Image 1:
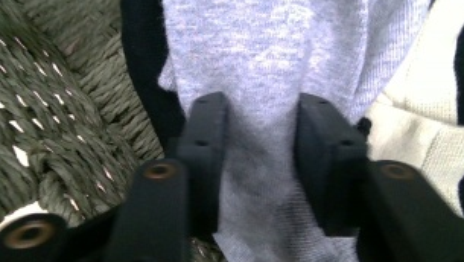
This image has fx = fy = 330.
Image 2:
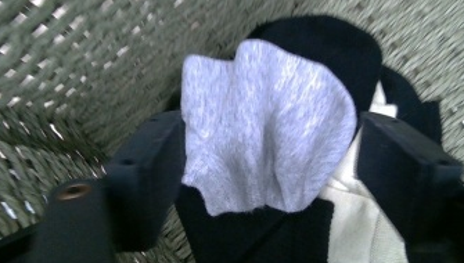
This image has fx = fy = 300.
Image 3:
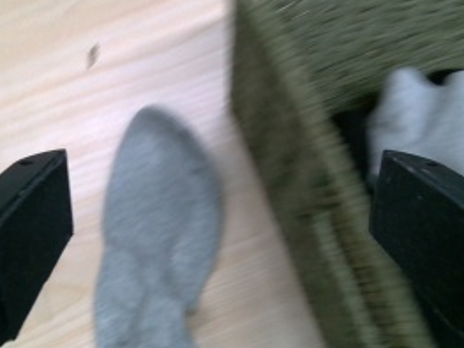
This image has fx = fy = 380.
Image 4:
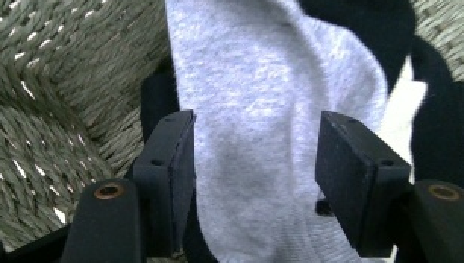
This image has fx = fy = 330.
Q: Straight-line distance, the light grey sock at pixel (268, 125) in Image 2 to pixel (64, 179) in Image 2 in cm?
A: 9.8
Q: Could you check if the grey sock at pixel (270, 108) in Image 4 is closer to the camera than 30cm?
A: yep
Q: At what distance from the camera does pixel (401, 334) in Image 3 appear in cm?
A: 11.6
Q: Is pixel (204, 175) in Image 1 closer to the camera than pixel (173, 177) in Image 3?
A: yep
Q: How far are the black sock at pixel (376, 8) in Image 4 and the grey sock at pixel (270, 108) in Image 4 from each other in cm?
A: 6.5
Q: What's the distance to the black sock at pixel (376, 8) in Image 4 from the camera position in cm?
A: 14.0
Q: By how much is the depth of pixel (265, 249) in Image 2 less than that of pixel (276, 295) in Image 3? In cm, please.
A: 9.0
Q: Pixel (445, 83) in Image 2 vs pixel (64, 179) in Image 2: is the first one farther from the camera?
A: yep
